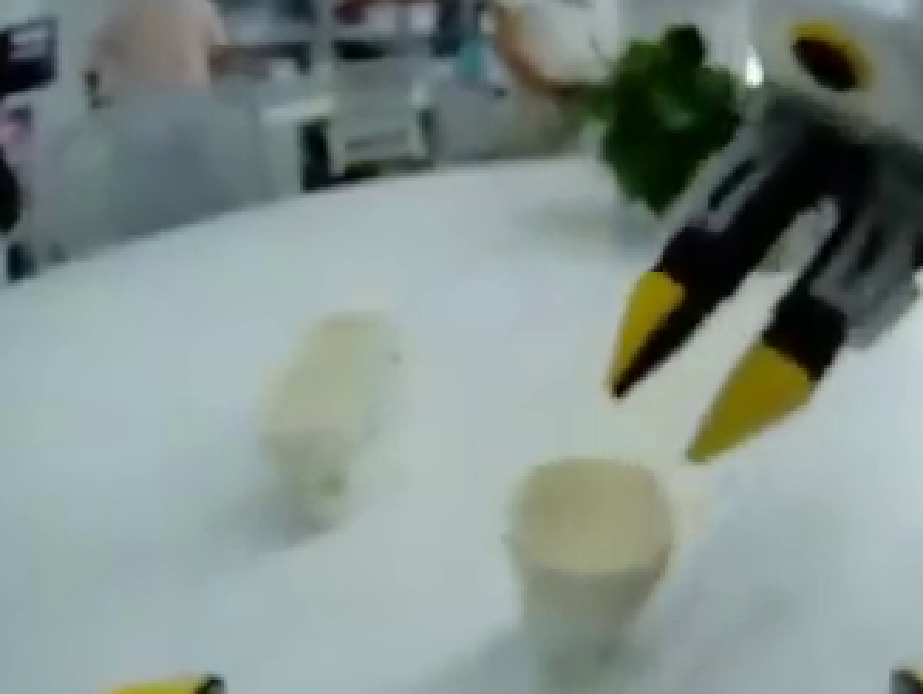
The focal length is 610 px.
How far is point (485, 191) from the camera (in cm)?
109.6
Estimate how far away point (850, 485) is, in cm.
42.8
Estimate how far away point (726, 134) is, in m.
0.734
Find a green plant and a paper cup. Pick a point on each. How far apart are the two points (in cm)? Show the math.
Green plant: pixel (666, 109), depth ~ 70.6 cm
Paper cup: pixel (590, 519), depth ~ 25.9 cm
Gap in the image plane ~ 47.6 cm
Depth gap = 70.6 - 25.9 = 44.7 cm
Straight-line distance = sqrt(gap in the image plane**2 + depth gap**2) = sqrt(47.6**2 + 44.7**2) = 65.3 cm
